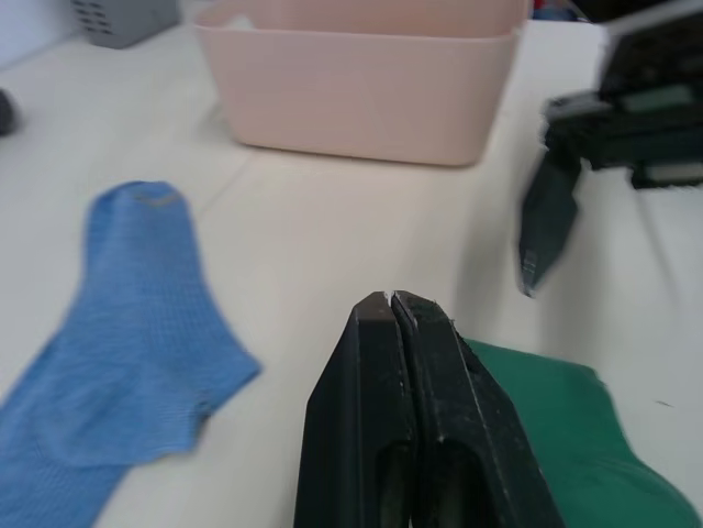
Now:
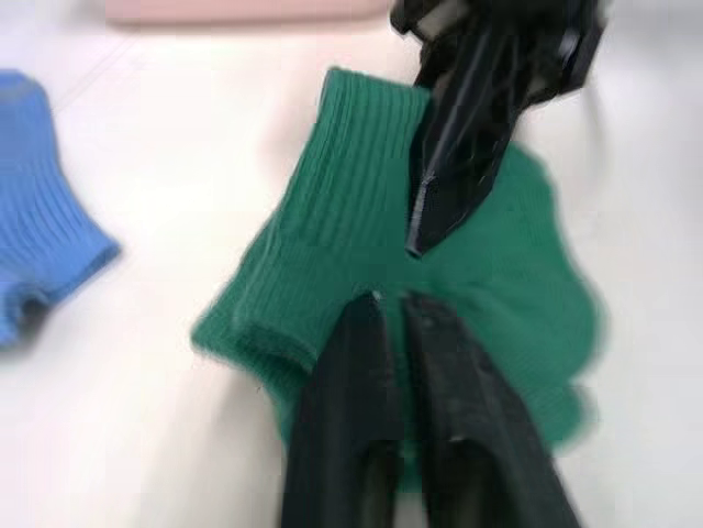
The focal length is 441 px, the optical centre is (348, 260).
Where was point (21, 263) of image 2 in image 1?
[183, 371]
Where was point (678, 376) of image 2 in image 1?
out of view
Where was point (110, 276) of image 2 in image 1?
[255, 393]
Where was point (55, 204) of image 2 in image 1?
[204, 315]
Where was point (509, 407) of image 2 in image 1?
on the gripper
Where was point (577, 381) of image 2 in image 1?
out of view
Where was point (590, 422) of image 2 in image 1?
out of view
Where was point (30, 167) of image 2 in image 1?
[180, 276]
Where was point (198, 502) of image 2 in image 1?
out of view
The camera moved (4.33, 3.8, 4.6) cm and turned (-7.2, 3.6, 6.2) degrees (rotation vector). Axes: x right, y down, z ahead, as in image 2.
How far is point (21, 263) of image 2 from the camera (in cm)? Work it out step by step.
In image 1: (183, 371)
Lens distortion: small
Without the rotation = (183, 371) rotated by (7.2, -3.6, -6.2) degrees = (166, 334)
Parallax in x = 166 - 21 = 145 px
Pixels from centre = 166 - 348 = -182 px
Depth = (focal length × move right - pixels from centre × move ahead) / parallax = (441 × 4.33 - (-182) × 4.6) / 145 = (1909.53 - (-837.2)) / 145 = 2746.73 / 145 = 18.9 cm
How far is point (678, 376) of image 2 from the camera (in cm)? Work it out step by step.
In image 1: out of view, so can't triangulate
Depth by eye ≈ 12.7 cm
